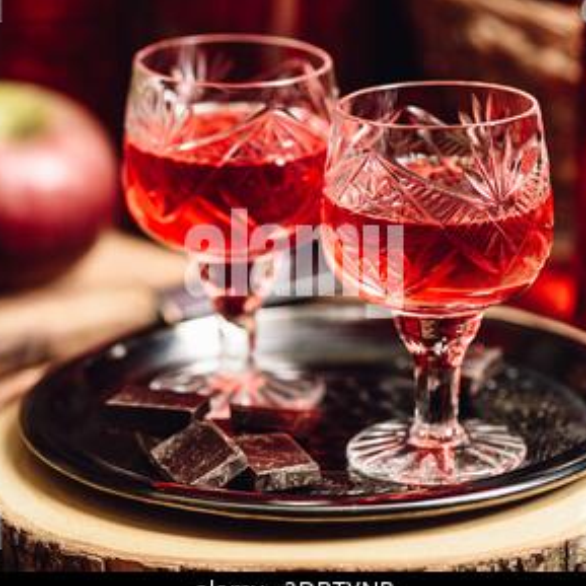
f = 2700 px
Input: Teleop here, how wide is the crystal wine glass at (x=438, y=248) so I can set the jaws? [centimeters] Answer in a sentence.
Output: The estimated width of the crystal wine glass at (x=438, y=248) is 6.1 cm.
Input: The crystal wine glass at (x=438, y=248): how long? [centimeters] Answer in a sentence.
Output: Lengthwise, the crystal wine glass at (x=438, y=248) comes in at around 11.0 cm.
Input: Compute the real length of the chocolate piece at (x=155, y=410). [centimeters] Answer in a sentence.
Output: A ruler laid along the chocolate piece at (x=155, y=410) would read about 2.9 cm.
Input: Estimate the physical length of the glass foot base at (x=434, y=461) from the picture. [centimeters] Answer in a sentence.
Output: The longest measurement of the glass foot base at (x=434, y=461) is around 5.0 cm.
